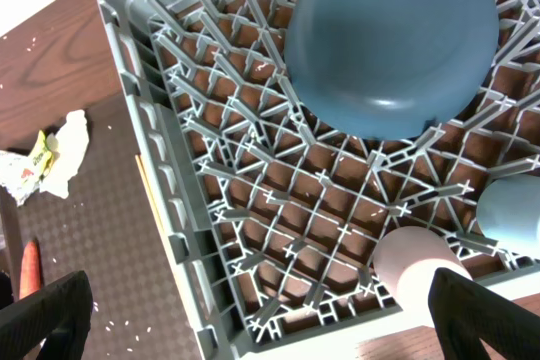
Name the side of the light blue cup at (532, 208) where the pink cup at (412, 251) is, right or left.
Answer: left
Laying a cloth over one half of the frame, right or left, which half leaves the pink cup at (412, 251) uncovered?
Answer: left
